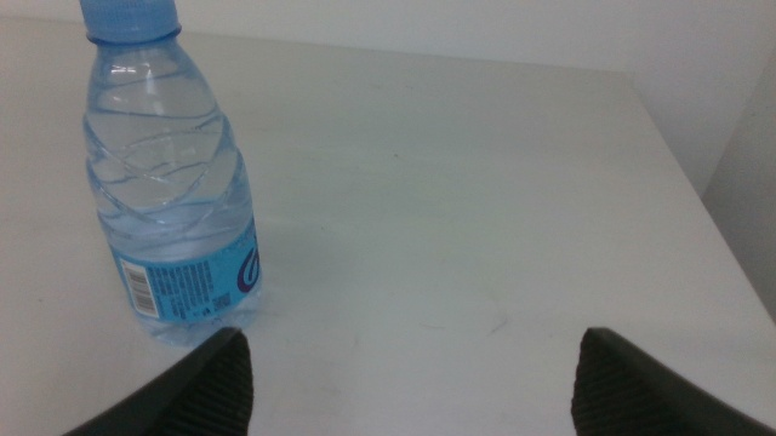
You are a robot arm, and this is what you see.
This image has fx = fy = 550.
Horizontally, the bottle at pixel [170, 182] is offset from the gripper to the left.
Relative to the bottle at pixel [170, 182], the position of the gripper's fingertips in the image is lower.
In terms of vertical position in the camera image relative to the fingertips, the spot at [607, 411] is further down.
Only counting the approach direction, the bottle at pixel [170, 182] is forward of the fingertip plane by 0.110 meters.
